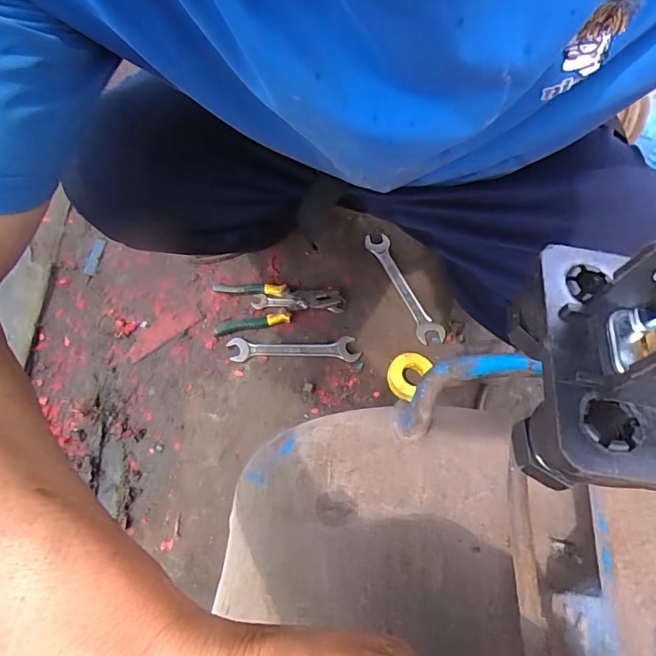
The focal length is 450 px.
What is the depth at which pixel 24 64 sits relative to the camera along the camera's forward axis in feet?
0.635

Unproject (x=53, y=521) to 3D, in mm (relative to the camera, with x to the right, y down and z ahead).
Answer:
(-82, 58, 133)

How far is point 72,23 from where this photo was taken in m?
0.203

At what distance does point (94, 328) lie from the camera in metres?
0.654

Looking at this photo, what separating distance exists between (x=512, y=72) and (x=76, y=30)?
21.1 cm

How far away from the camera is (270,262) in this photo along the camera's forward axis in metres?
0.736

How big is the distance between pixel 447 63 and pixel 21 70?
192 mm

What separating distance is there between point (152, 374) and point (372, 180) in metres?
0.437

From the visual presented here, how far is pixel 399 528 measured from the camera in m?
0.214

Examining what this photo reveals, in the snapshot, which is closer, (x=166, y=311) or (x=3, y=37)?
(x=3, y=37)

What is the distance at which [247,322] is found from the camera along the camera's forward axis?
68.3 cm

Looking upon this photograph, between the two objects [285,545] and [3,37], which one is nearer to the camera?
[3,37]

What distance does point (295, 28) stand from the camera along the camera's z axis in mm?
210

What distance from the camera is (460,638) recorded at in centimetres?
18.9

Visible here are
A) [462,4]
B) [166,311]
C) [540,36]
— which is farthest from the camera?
[166,311]

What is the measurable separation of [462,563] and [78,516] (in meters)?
0.160

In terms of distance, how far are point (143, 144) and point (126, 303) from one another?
377mm

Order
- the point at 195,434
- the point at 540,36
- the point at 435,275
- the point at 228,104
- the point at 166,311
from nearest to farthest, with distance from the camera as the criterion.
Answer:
the point at 540,36
the point at 228,104
the point at 195,434
the point at 166,311
the point at 435,275

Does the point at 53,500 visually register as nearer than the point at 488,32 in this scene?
Yes

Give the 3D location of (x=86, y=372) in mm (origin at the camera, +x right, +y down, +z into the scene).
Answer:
(-339, 62, 624)

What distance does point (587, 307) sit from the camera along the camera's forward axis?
0.111 m

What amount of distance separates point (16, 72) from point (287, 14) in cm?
12.2

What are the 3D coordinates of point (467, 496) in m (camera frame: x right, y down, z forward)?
(0.066, 0.080, 0.216)
